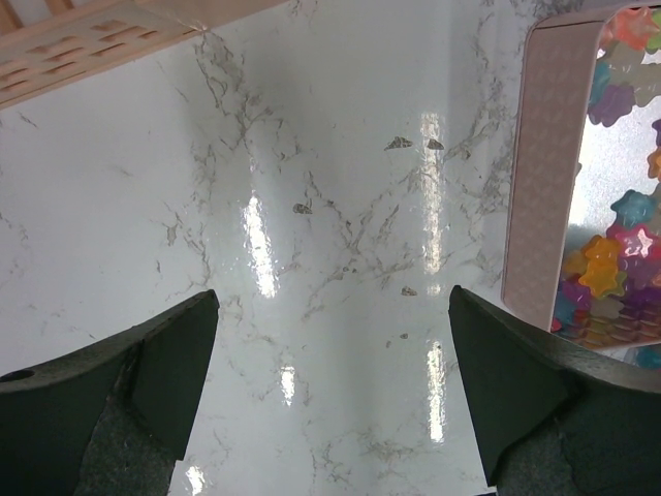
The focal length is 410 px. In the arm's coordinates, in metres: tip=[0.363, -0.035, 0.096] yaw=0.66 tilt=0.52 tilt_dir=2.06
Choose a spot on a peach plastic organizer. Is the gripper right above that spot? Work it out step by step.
Peach plastic organizer: pixel (88, 38)
Going straight down, the gripper lands at: (319, 227)
Gap right in the picture ≈ -0.076 m
Gap up in the picture ≈ 0.088 m
Picture right, in the arm's axes = (cos(yaw), sin(yaw)) = (cos(0.66), sin(0.66)) = (0.790, 0.613)
Picture up, in the arm's axes = (-sin(yaw), cos(yaw)) = (-0.613, 0.790)
Move = gap right * picture right + gap up * picture up = -0.076 * (0.790, 0.613) + 0.088 * (-0.613, 0.790) = (-0.114, 0.023) m
New position = tip + move = (0.363, -0.035) + (-0.114, 0.023) = (0.249, -0.012) m
Distance to move = sqrt((-0.114)^2 + 0.023^2) = 0.116 m
Lined up (within 0.02 m)? 0.116 >= 0.02, so no
